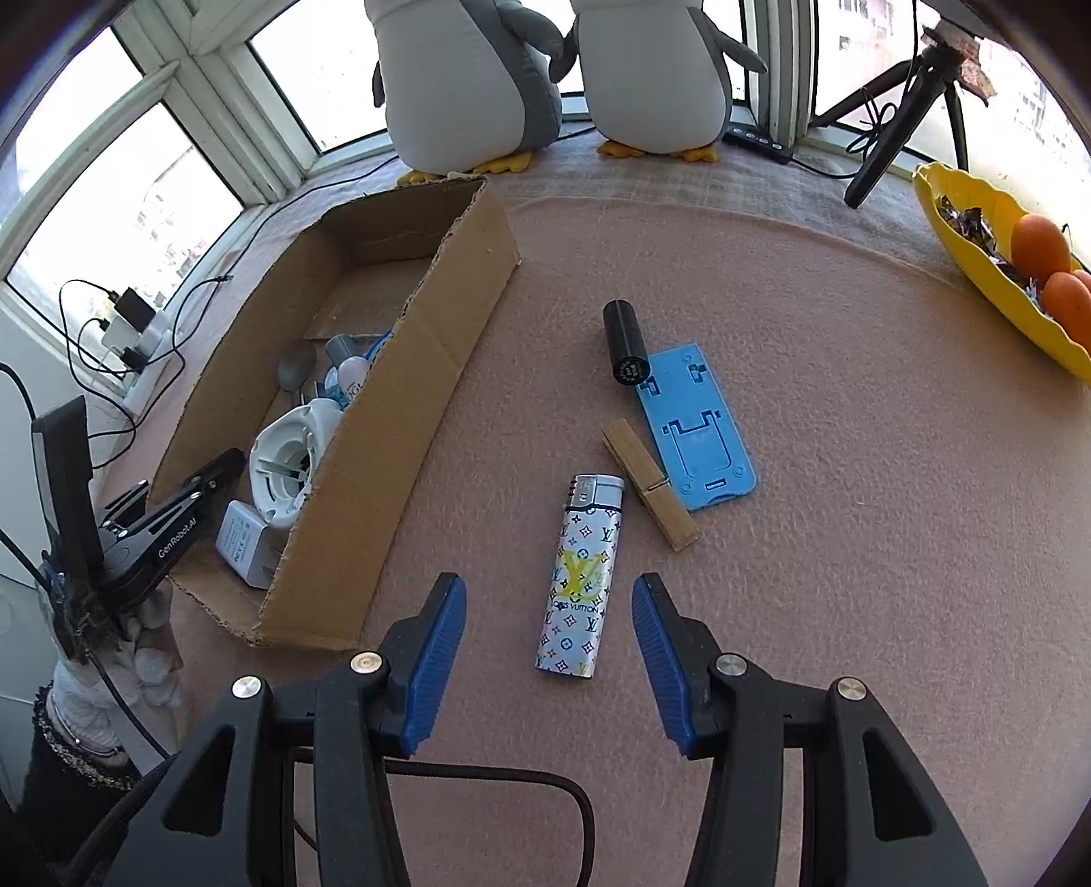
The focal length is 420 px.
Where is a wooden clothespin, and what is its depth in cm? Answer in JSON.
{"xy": [652, 485], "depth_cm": 16.3}
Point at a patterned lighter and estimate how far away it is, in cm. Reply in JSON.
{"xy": [580, 580], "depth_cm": 15.8}
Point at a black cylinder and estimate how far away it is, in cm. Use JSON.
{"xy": [624, 342], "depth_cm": 17.7}
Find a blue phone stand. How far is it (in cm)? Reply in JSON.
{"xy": [696, 424], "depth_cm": 17.5}
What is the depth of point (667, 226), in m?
0.235
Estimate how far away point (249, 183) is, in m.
0.431
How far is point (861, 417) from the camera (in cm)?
16.1
